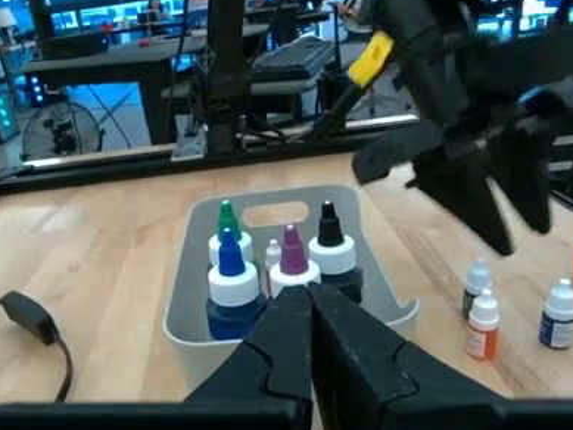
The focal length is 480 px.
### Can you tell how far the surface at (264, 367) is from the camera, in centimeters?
6.7

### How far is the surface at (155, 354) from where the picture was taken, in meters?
0.358

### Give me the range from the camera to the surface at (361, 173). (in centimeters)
30.5

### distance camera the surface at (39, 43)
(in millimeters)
1137

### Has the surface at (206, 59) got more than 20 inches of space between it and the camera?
yes

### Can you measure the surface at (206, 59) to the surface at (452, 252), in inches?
16.4

